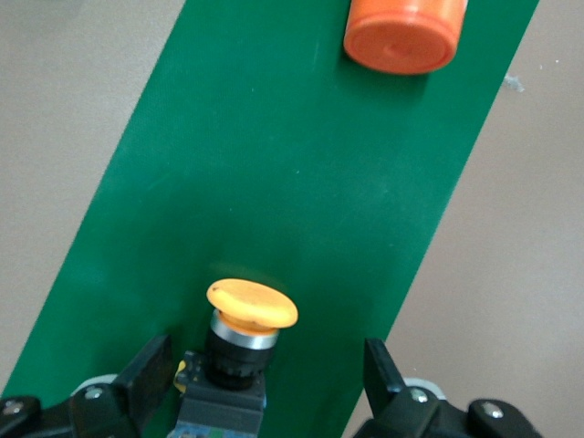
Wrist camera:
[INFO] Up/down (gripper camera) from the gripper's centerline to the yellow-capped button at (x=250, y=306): up
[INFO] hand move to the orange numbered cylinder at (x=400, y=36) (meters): right 0.05, up 0.13 and back 0.01
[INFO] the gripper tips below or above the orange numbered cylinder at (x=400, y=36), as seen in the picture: below
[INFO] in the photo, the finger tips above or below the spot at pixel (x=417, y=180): below
